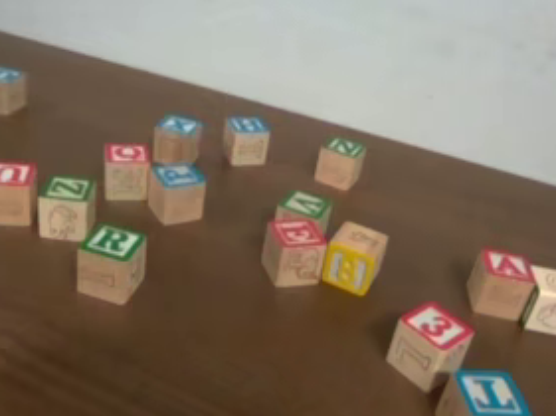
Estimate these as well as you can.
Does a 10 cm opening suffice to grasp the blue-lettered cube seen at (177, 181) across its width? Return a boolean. true
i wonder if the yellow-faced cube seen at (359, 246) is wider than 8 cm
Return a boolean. false
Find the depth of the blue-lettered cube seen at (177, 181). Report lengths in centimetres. 43.8 cm or so.
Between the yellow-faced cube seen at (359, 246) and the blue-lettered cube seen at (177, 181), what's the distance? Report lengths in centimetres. approx 13.0 cm
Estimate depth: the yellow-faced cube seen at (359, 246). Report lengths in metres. Estimated at 0.401 m.
